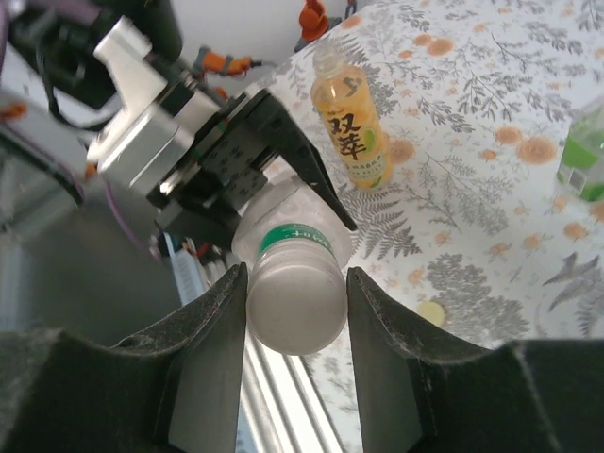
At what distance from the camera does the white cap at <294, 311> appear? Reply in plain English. The white cap at <294, 311> sits 5.4 inches from the camera.
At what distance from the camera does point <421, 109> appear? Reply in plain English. Point <421, 109> sits 22.1 inches from the camera.
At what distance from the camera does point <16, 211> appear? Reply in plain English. Point <16, 211> sits 34.7 inches from the camera.
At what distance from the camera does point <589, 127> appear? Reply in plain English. Point <589, 127> sits 13.0 inches from the camera.
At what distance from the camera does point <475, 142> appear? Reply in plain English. Point <475, 142> sits 19.6 inches from the camera.
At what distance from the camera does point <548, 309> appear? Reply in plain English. Point <548, 309> sits 14.6 inches from the camera.
